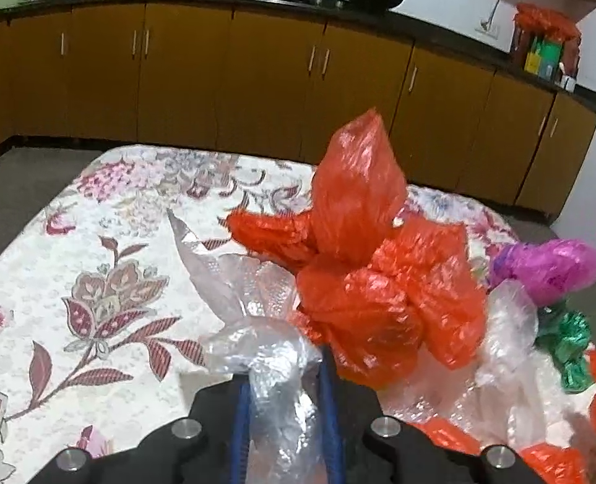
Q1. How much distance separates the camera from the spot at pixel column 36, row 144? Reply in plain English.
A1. The camera is 161.8 centimetres from the spot at pixel column 36, row 144.

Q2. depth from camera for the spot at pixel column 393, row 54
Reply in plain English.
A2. About 143.6 centimetres from the camera.

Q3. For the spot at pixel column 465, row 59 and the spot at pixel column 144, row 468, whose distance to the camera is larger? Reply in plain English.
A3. The spot at pixel column 465, row 59 is further away.

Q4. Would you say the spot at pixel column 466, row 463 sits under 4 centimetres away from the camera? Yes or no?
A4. No.

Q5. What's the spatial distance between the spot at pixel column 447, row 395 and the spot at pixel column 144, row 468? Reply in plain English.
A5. Around 18.8 centimetres, point to point.

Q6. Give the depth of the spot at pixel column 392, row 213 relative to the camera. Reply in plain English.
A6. Its depth is about 22.7 centimetres.

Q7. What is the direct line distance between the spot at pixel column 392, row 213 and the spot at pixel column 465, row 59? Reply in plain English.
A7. They're about 159.8 centimetres apart.

